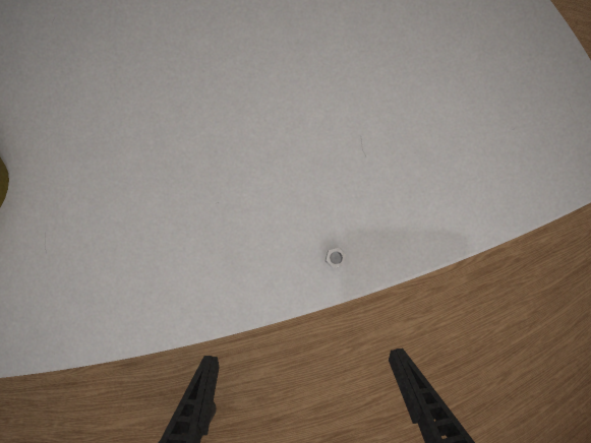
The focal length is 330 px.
**Question:** Depth order question: does the nut near (341,254) come after the surface at (573,141) going away from the camera?
**Answer:** no

**Question:** Depth order question: does the surface at (452,401) come after the surface at (412,172) going away from the camera?
**Answer:** yes

**Question:** How far away from the viewer does the surface at (142,437) sit?
**Answer:** It's 94 cm away.

**Question:** Measure the straight-line distance from the nut near (341,254) to the surface at (142,437).
**Answer:** I get 123 cm.

**Question:** Check whether the distance from the camera to the surface at (562,401) exceeds 57 cm.
**Answer:** yes

**Question:** How much distance separates the camera from the surface at (471,393)?
**Answer:** Approximately 101 cm.

**Question:** Give me the range from the camera to the surface at (150,381).
**Answer:** Depth: 99 cm.

**Question:** Measure the straight-line distance from the surface at (562,401) to the surface at (573,141).
**Answer:** About 154 cm apart.

